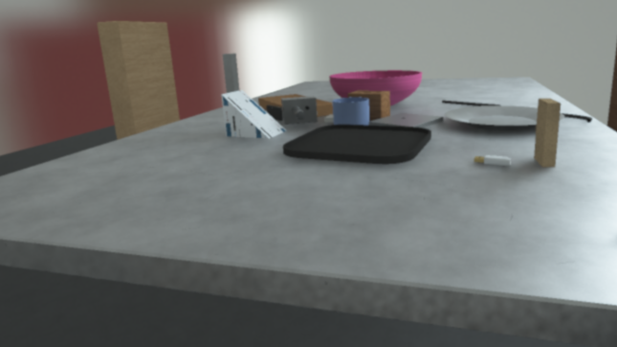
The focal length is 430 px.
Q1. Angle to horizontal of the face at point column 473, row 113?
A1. 15 degrees.

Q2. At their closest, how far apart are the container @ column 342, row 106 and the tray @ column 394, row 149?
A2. 1.7 centimeters.

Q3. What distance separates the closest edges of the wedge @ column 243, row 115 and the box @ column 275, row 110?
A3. 8.3 centimeters.

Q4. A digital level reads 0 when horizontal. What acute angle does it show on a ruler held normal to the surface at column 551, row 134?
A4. 0 degrees.

